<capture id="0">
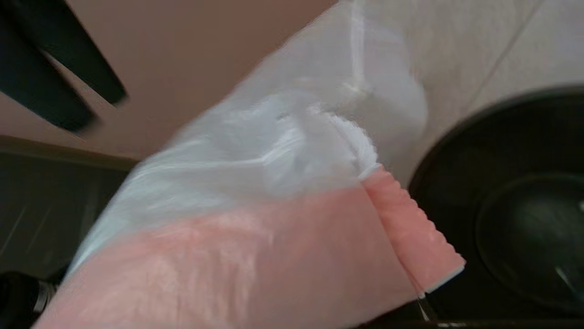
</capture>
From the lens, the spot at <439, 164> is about 33.7 cm away.
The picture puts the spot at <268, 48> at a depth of 57.6 cm.
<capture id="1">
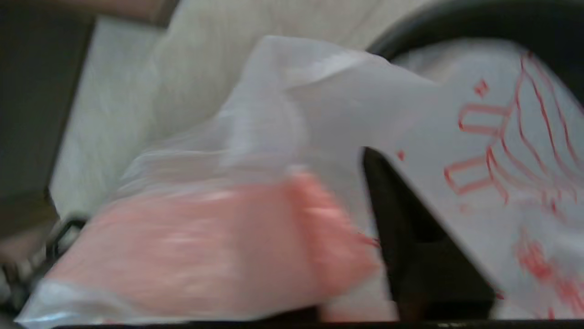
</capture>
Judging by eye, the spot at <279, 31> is 52.9 cm from the camera.
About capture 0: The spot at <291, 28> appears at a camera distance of 58.2 cm.
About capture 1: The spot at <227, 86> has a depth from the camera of 59.0 cm.
